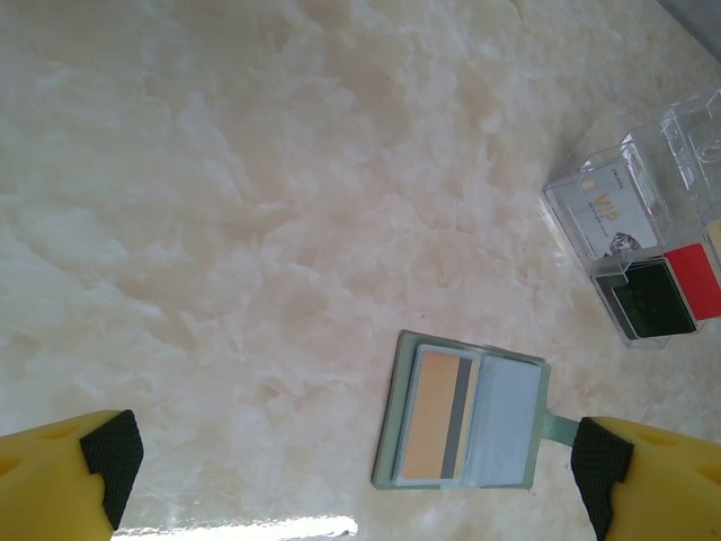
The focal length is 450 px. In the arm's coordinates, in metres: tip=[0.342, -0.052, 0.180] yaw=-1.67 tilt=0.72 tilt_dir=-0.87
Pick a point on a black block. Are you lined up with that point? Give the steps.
Black block: at (653, 299)
Spot straight below the gripper: (192, 346)
Offset right in the image ≈ 0.386 m
Offset up in the image ≈ 0.024 m
Image right, in the arm's axes = (cos(yaw), sin(yaw)) = (cos(-1.67), sin(-1.67)) = (-0.099, -0.995)
Image up, in the arm's axes = (-sin(yaw), cos(yaw)) = (0.995, -0.099)
Move = offset right × image right + offset up × image up = 0.386 × (-0.099, -0.995) + 0.024 × (0.995, -0.099) = (-0.014, -0.386) m
Target = tip + move = (0.342, -0.052) + (-0.014, -0.386) = (0.328, -0.438) m
Length of the move = √((-0.014)² + (-0.386)²) = 0.386 m
Lined up (within 0.02 m)? 0.386 ≥ 0.02, so no
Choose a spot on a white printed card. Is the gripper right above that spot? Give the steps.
White printed card: at (603, 209)
Spot straight below the gripper: (192, 346)
Offset right in the image ≈ 0.320 m
Offset up in the image ≈ 0.100 m
Image right, in the arm's axes = (cos(yaw), sin(yaw)) = (cos(-1.67), sin(-1.67)) = (-0.099, -0.995)
Image up, in the arm's axes = (-sin(yaw), cos(yaw)) = (0.995, -0.099)
Move = offset right × image right + offset up × image up = 0.320 × (-0.099, -0.995) + 0.100 × (0.995, -0.099) = (0.068, -0.328) m
Target = tip + move = (0.342, -0.052) + (0.068, -0.328) = (0.410, -0.380) m
Length of the move = √(0.068² + (-0.328)²) = 0.335 m
Lined up (within 0.02 m)? 0.335 ≥ 0.02, so no
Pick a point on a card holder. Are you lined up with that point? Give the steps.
Card holder: at (513, 406)
Spot straight below the gripper: (192, 346)
Offset right in the image ≈ 0.241 m
Offset up in the image ≈ -0.060 m
Image right, in the arm's axes = (cos(yaw), sin(yaw)) = (cos(-1.67), sin(-1.67)) = (-0.099, -0.995)
Image up, in the arm's axes = (-sin(yaw), cos(yaw)) = (0.995, -0.099)
Move = offset right × image right + offset up × image up = 0.241 × (-0.099, -0.995) + (-0.060) × (0.995, -0.099) = (-0.084, -0.234) m
Target = tip + move = (0.342, -0.052) + (-0.084, -0.234) = (0.258, -0.286) m
Length of the move = √((-0.084)² + (-0.234)²) = 0.249 m
Lined up (within 0.02 m)? 0.249 ≥ 0.02, so no
